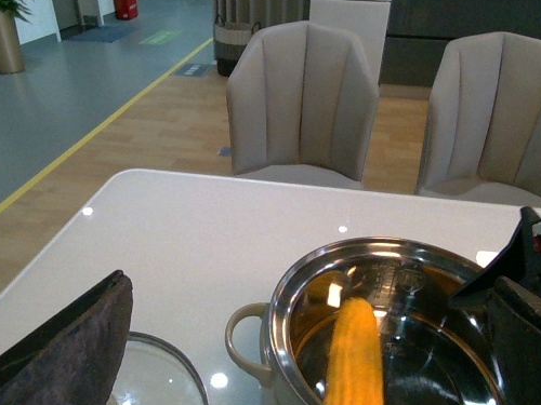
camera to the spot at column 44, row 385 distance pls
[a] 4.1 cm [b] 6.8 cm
b
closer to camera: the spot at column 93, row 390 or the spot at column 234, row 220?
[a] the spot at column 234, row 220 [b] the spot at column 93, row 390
b
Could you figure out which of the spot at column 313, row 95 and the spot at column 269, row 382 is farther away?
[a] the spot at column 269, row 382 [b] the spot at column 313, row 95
b
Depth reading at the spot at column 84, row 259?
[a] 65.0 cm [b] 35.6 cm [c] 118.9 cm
a
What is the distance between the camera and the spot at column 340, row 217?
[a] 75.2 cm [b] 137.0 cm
a
